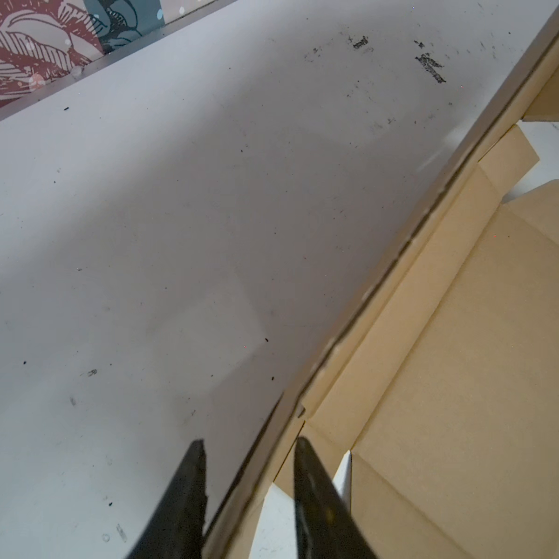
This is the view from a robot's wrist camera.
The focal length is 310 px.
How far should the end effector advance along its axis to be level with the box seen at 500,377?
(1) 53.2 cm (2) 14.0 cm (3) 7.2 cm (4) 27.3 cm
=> (2) 14.0 cm
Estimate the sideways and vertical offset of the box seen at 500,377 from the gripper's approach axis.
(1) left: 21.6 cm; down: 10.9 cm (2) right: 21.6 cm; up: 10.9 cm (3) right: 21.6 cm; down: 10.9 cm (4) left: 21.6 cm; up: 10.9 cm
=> (3) right: 21.6 cm; down: 10.9 cm
